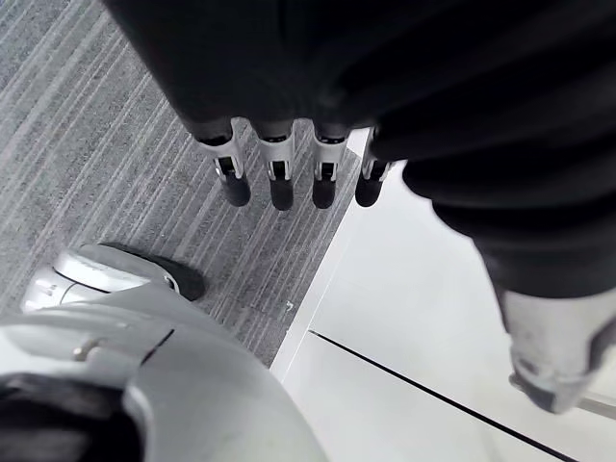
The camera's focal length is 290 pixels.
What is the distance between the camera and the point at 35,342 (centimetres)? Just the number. 11.5
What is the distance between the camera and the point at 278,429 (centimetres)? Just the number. 11.7
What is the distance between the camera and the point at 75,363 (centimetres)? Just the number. 11.1
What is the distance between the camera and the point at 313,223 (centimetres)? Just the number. 62.9
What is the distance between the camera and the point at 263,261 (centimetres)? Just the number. 58.6
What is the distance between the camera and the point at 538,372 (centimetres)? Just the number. 11.8
